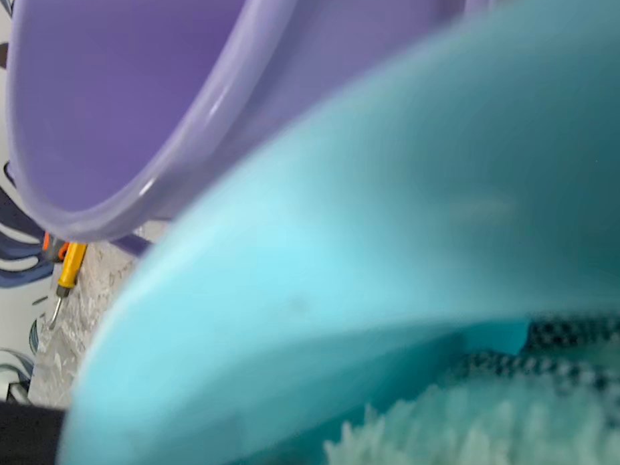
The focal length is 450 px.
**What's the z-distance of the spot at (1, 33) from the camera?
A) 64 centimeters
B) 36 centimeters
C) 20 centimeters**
A

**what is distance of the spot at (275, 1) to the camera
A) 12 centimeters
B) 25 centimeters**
A

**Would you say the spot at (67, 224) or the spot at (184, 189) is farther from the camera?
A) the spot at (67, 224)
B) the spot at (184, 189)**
A

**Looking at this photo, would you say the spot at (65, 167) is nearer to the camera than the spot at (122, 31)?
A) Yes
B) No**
A

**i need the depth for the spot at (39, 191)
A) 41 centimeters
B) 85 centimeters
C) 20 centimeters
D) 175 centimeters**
C

